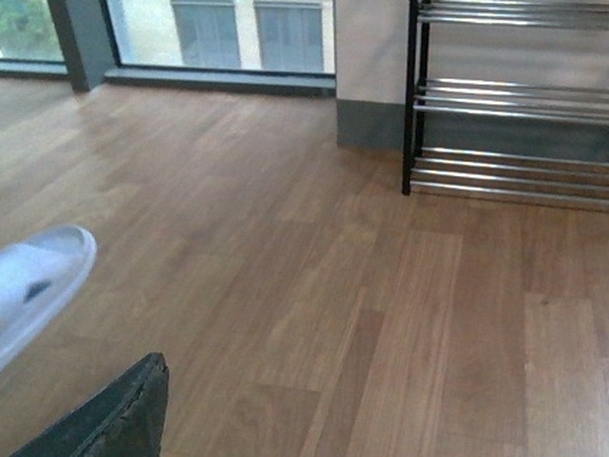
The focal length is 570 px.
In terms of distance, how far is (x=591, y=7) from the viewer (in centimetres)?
112.0

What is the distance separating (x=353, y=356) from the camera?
810 mm

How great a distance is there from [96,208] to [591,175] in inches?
42.62

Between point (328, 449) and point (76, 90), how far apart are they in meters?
1.68

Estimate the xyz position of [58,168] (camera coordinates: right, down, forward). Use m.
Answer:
(-0.589, -0.144, 1.435)

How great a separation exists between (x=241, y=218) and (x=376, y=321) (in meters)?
0.42

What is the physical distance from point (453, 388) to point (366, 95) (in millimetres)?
831

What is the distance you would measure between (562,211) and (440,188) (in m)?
0.26

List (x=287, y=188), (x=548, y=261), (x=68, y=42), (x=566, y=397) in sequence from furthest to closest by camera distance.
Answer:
(x=68, y=42), (x=287, y=188), (x=548, y=261), (x=566, y=397)

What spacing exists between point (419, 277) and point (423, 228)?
0.17 m

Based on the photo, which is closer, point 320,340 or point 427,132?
point 320,340

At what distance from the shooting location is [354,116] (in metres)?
1.42

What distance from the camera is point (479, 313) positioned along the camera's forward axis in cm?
87.0

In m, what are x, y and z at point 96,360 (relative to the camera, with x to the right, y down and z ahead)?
(-0.296, 0.190, 0.842)

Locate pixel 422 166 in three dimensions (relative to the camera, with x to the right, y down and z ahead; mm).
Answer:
(281, -147, 1346)

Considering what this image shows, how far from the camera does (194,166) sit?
1.40 meters

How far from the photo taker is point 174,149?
1505 millimetres

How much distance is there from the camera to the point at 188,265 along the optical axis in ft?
3.39

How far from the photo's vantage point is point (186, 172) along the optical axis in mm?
1379

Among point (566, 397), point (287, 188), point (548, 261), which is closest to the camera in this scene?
point (566, 397)

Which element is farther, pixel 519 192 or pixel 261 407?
pixel 519 192

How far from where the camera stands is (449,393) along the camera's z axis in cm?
73.7
